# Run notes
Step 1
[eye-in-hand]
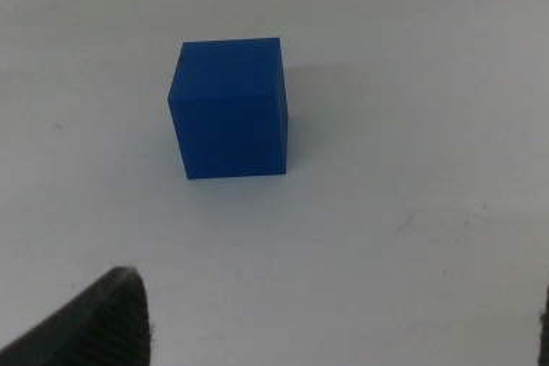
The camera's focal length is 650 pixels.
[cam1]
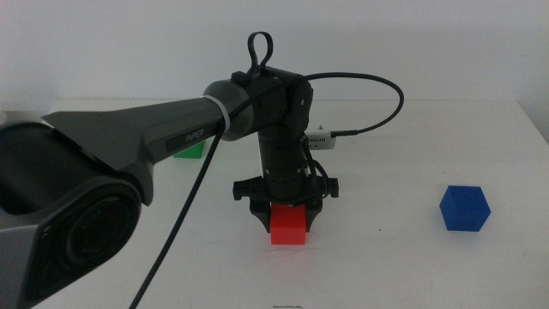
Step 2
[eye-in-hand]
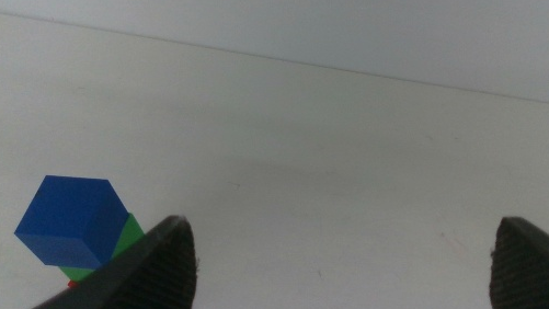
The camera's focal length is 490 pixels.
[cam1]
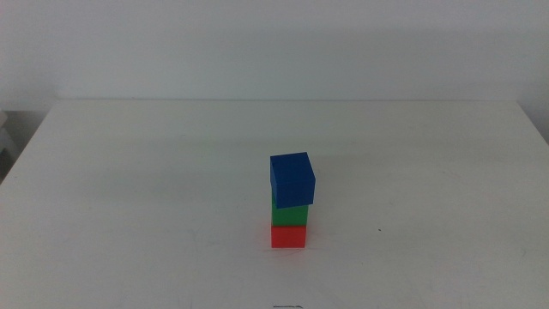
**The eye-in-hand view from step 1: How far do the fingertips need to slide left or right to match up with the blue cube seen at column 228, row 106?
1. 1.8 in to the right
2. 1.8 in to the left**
2

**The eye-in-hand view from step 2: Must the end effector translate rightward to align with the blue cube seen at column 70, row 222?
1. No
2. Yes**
1

